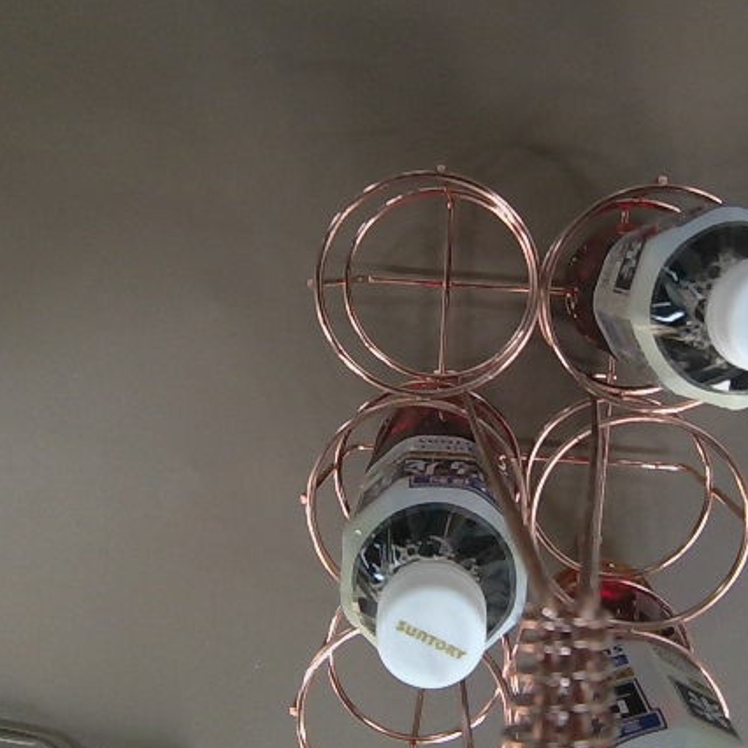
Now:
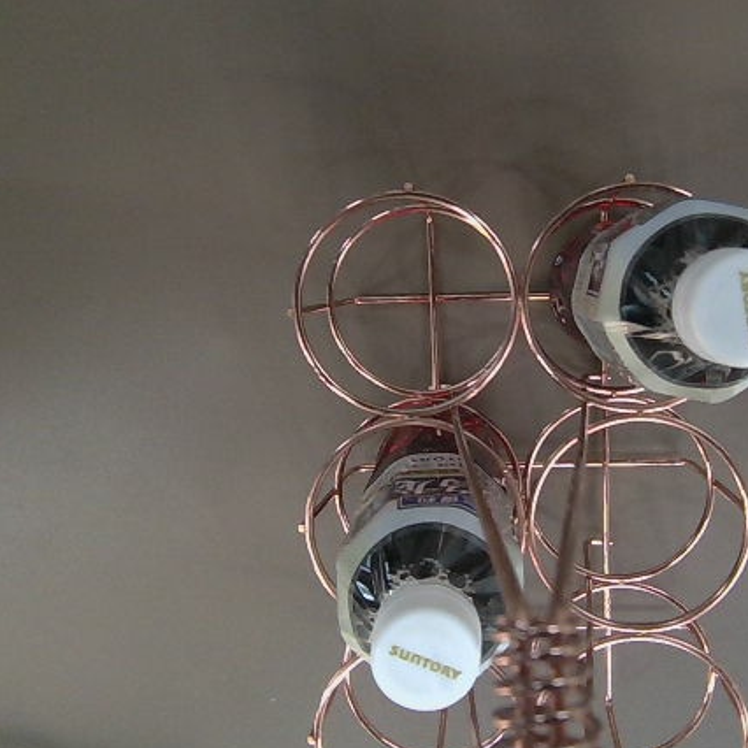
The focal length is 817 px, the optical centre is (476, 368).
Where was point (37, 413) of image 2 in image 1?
[29, 378]
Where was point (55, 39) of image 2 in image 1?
[54, 10]
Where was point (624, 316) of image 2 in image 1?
moved
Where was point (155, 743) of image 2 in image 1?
[139, 710]
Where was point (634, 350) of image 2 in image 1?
moved
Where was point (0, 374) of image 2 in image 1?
out of view
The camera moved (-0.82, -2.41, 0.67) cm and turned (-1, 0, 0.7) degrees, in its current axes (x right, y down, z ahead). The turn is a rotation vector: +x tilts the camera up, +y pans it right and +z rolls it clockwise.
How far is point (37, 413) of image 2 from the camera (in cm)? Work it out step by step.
In image 1: (29, 378)
Lens distortion: small
Without the rotation = (29, 378) rotated by (1, 0, -0.7) degrees = (29, 369)
Disparity in y = 369 - 413 = -44 px
Pixels from centre = 369 - 368 = 1 px
Depth = (focal length * move down - pixels from centre * move ahead) / disparity = (817 * (-2.41) - 1 * 0.67) / (-44) = (-1968.97 - 0.67) / (-44) = -1969.64 / (-44) = 44.8 cm
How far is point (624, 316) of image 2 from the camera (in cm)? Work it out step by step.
In image 1: it moved, so can't triangulate
Estimated depth: about 24.4 cm
